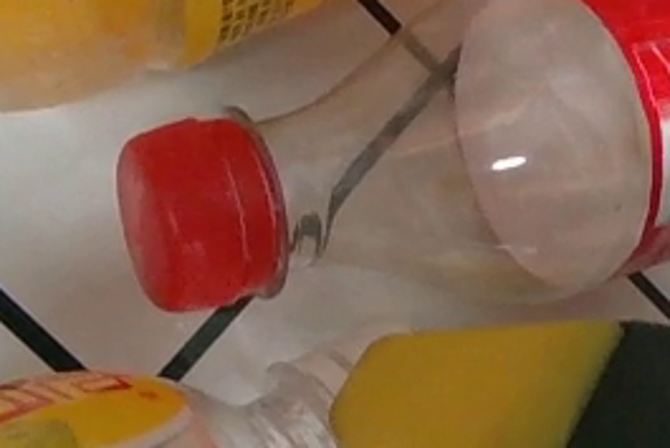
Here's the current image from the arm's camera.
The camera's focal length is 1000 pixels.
Is the red cap at pixel [198, 186] more than 0.05 m wide, edge to edge?
A. Yes
B. No
=> B. No
